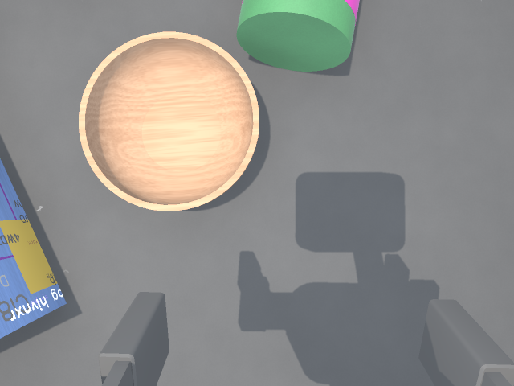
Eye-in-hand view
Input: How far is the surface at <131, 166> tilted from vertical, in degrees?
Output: 51 deg
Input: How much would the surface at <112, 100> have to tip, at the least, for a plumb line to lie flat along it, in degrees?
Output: 35 deg
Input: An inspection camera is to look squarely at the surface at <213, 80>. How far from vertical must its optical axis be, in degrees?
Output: 40 deg
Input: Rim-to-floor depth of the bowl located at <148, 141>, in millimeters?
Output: 30 millimetres
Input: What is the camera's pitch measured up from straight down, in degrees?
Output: 2 deg
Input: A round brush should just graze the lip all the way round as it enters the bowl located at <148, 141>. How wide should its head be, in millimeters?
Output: 93 millimetres
